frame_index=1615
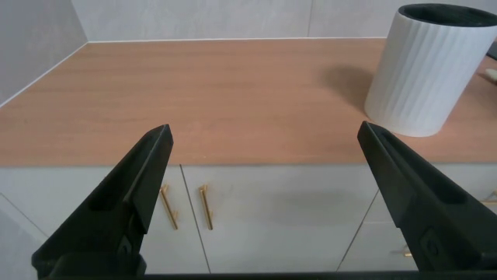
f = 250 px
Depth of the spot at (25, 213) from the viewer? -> 0.576 m, roughly.
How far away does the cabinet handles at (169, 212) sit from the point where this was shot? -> 0.520 m.
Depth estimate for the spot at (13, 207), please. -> About 0.564 m from the camera.
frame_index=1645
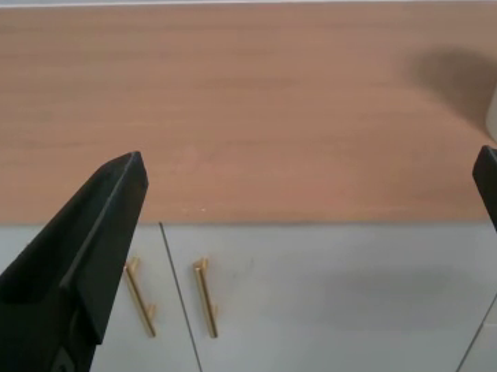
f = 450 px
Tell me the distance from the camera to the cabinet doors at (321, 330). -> The depth is 0.599 m.
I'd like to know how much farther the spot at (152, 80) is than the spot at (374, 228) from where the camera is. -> Estimated 0.199 m.
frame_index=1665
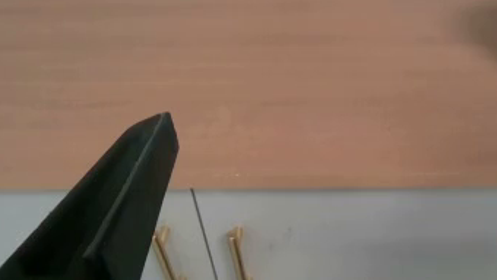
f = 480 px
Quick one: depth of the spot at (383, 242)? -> It's roughly 0.485 m from the lens.
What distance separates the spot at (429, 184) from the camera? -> I'd say 0.403 m.
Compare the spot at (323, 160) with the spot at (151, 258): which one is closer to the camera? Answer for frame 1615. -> The spot at (323, 160).
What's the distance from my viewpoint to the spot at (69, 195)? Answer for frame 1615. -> It's about 0.515 m away.
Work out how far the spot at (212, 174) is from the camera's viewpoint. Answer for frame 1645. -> The depth is 0.466 m.
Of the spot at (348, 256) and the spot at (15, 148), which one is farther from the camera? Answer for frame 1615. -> The spot at (348, 256), it's more distant.
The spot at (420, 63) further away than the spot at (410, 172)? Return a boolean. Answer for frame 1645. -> true
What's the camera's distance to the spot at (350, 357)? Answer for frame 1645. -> The camera is 0.656 m from the spot at (350, 357).
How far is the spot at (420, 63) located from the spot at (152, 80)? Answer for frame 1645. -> About 0.386 m apart.
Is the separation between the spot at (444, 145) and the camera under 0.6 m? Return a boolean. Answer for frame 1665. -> true
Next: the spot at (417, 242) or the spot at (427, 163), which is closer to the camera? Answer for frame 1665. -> Pretty sure it's the spot at (427, 163).
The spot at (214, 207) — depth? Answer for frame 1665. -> Maybe 0.466 m.
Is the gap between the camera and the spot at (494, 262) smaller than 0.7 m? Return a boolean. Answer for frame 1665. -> true
